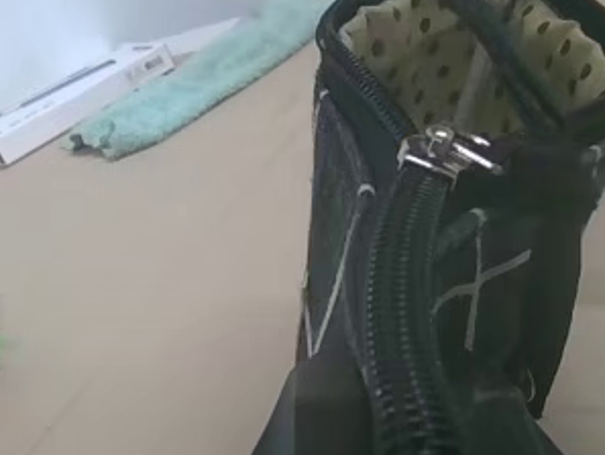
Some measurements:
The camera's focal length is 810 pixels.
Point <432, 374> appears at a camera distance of 6.9 centimetres.
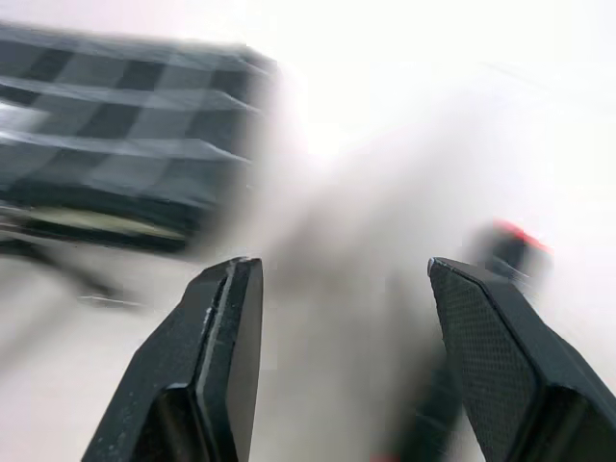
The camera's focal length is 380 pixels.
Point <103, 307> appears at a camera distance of 12.6 centimetres.
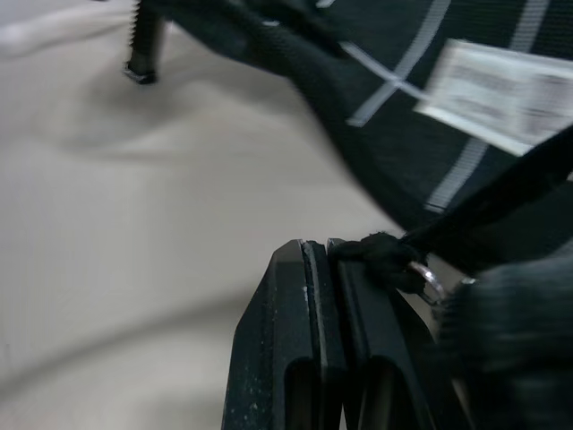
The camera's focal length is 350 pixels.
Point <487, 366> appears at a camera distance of 5.5 centimetres.
